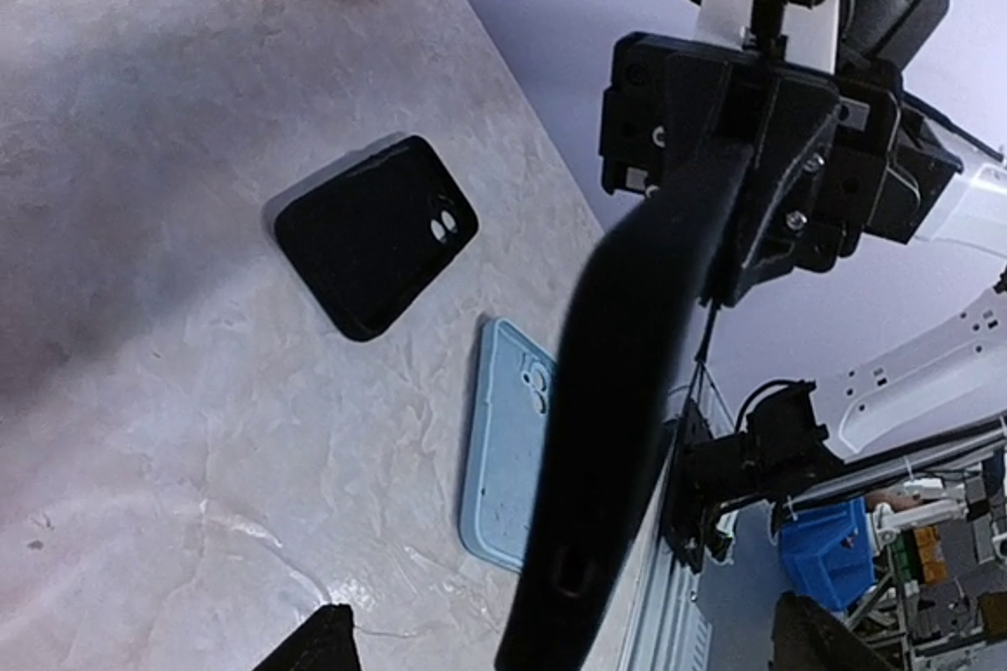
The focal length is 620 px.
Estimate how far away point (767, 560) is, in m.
0.731
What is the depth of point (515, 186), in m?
0.490
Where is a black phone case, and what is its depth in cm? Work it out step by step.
Location: (373, 233)
Endpoints: (341, 174), (420, 293)
Size in the image = sqrt((420 - 341)^2 + (293 - 174)^2) = 143 px
Actual size ≈ 7.7 cm
Distance = focal length * actual size / size in the image = 620 * 7.7 / 143 = 33.4 cm
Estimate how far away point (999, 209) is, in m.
0.276
